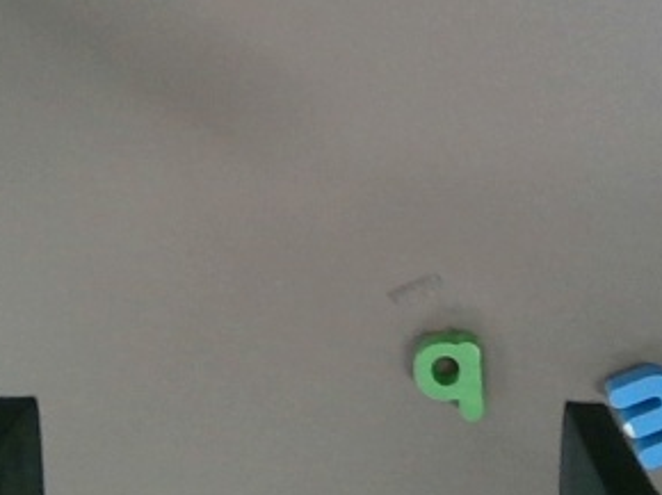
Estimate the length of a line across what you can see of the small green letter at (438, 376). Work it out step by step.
Actual span ~ 2.3 cm
Opposite edges: (416, 376), (480, 376)
Apparent span = 480 - 416 = 64 px
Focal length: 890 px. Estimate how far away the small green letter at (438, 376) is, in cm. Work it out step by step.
Depth = focal length * actual span / apparent span = 890 * 2.3 / 64 = 32.0 cm
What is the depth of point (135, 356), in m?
0.336
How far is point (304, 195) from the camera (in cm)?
31.3
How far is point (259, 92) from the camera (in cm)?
30.5
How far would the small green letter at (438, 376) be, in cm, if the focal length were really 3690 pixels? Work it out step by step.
Depth = focal length * actual span / apparent span = 3690 * 2.3 / 64 = 132.6 cm
